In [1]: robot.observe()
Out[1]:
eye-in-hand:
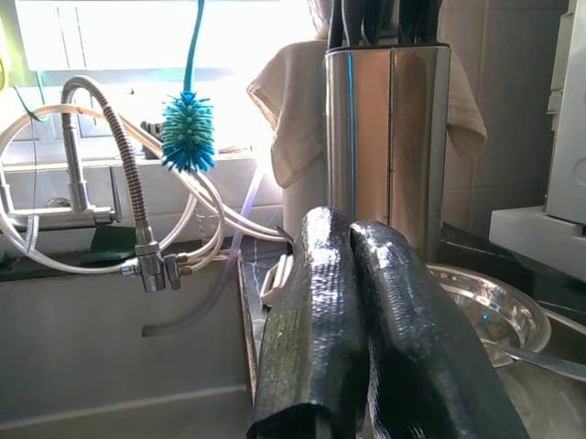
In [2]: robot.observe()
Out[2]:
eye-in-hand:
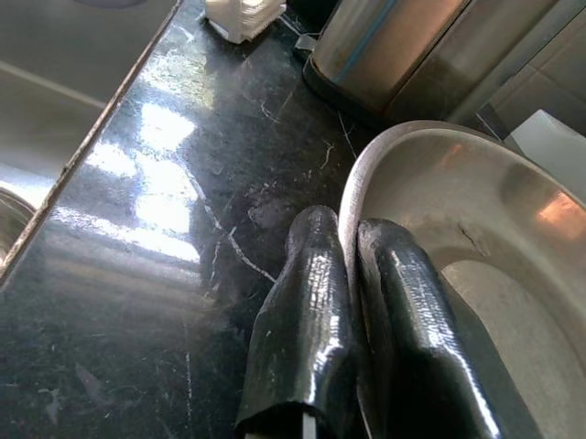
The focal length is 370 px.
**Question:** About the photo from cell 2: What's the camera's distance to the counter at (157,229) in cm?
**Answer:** approx. 11.4 cm

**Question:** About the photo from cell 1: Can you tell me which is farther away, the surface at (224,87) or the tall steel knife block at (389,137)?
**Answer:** the surface at (224,87)

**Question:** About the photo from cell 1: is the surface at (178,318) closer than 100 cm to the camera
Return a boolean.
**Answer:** true

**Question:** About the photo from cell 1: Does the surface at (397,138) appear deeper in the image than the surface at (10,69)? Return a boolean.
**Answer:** false

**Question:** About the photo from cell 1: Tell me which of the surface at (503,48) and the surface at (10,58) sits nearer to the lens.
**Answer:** the surface at (10,58)

